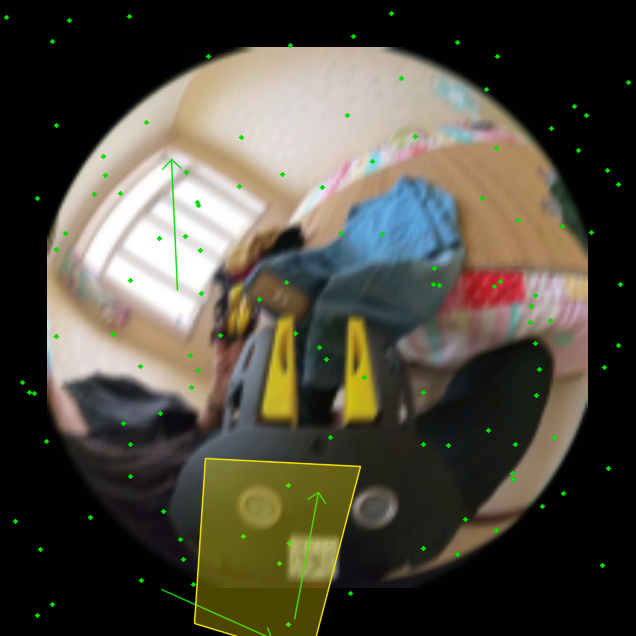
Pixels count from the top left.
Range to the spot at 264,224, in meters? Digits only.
1.76

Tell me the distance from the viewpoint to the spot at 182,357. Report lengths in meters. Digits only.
1.32

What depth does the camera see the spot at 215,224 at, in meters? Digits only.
1.52

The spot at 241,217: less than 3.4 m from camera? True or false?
true

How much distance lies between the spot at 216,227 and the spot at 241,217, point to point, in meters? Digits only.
0.40

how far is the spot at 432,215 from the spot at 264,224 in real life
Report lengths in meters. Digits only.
2.07

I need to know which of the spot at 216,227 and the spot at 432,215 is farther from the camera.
spot at 216,227

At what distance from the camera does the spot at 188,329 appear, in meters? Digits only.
1.38

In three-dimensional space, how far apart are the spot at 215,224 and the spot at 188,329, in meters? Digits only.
1.31

